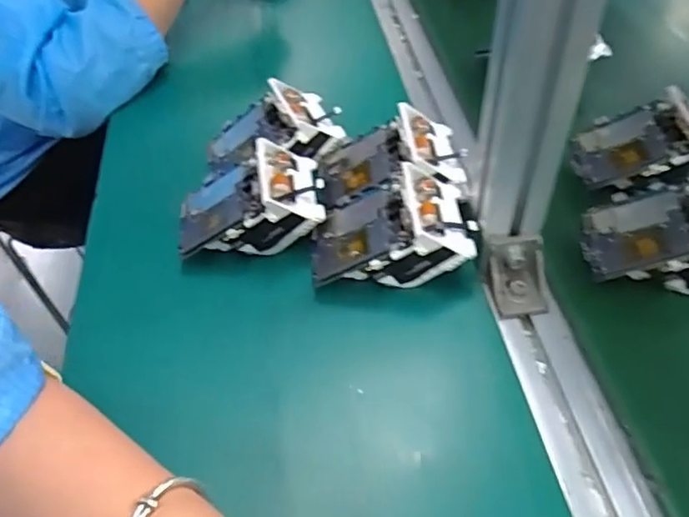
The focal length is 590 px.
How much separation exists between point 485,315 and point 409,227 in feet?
0.265

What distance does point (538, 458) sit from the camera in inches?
13.52

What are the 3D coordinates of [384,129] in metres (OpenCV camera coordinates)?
(0.032, -0.105, 0.477)

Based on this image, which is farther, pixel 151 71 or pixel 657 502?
pixel 151 71

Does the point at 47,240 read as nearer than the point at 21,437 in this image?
No

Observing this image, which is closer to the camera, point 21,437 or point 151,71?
point 21,437

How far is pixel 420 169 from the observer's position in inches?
17.06

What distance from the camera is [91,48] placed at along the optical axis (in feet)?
1.904

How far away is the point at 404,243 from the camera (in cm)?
39.6

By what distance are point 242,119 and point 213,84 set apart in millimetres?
266

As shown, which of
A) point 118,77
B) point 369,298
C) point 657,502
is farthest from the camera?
point 118,77

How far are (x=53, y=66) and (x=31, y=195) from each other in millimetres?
311

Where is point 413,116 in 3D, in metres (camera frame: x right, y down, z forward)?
(0.056, -0.116, 0.478)

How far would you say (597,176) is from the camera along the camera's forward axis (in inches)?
18.49

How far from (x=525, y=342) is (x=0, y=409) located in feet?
1.033

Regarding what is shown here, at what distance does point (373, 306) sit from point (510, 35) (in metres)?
0.199

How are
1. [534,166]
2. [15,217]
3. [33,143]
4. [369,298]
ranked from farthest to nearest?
[15,217] > [33,143] > [369,298] > [534,166]

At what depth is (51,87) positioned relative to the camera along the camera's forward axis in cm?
57.8

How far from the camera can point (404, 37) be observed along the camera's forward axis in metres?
0.684

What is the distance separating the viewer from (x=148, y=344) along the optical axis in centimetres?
44.2

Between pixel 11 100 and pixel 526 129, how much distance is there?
0.494m

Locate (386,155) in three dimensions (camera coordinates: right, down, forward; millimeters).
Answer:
(33, -81, 461)

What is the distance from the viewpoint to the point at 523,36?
0.314m
